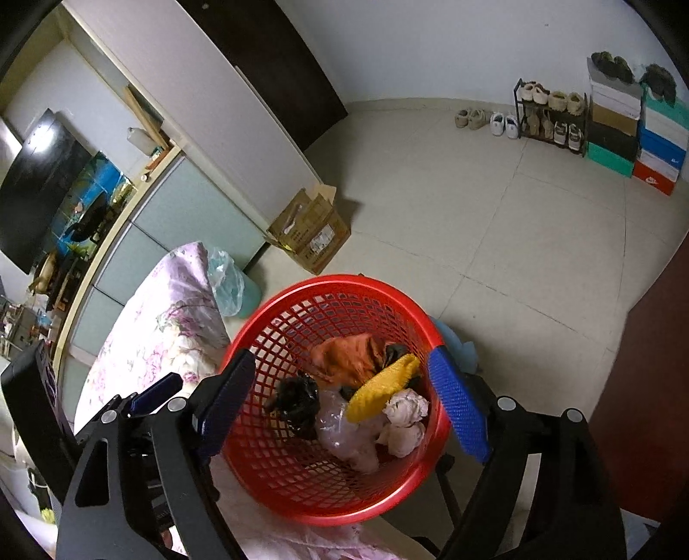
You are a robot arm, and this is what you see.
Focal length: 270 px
In the comparison between the white tissue at (408, 407) and the cardboard box at (309, 230), the closer to the camera is the white tissue.
In reality, the cardboard box at (309, 230) is 30 centimeters wide.
The segment joining the cardboard box at (309, 230) and the white tissue at (408, 407) has a length of 90 centimeters.
